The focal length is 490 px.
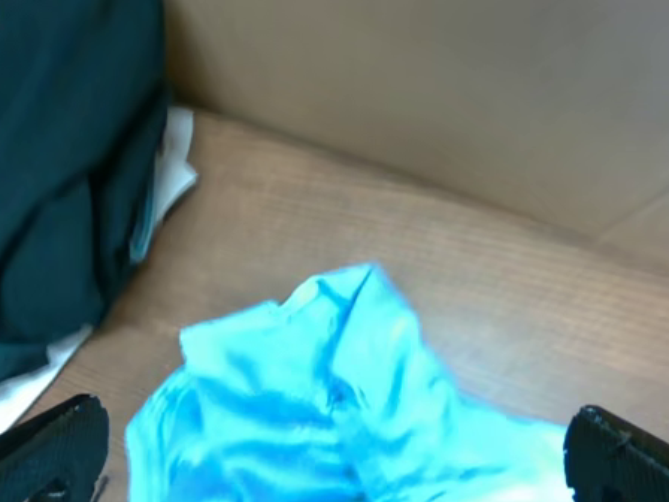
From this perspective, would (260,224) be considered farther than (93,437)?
Yes

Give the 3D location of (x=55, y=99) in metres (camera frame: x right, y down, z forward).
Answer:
(-0.128, -0.070, 0.223)

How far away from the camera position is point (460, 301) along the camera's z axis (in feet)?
1.11

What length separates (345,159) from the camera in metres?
0.37

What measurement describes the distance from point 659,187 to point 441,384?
0.17m

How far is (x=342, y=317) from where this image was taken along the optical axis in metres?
0.32

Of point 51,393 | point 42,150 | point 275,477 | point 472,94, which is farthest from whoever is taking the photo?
point 51,393

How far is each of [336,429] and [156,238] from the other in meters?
0.18

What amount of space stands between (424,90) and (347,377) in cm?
18.0

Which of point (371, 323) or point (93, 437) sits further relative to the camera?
point (371, 323)

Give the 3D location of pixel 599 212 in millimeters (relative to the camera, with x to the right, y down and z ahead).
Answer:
(172, -25, 310)

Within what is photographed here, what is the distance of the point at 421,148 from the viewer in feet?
1.07

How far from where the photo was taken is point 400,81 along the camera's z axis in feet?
0.89

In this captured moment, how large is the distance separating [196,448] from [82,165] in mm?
177

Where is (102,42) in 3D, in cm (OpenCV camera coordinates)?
(-11.5, -10.3, 24.0)

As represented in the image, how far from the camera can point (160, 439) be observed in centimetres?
29.6

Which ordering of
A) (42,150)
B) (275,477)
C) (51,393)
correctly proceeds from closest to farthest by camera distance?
(42,150) → (275,477) → (51,393)

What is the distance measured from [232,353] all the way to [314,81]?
0.18 metres

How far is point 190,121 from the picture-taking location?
1.251ft

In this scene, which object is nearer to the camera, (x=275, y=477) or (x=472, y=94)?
(x=472, y=94)

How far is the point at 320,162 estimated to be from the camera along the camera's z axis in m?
0.37

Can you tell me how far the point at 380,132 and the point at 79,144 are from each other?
7.24 inches

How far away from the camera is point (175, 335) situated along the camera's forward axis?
1.082 ft
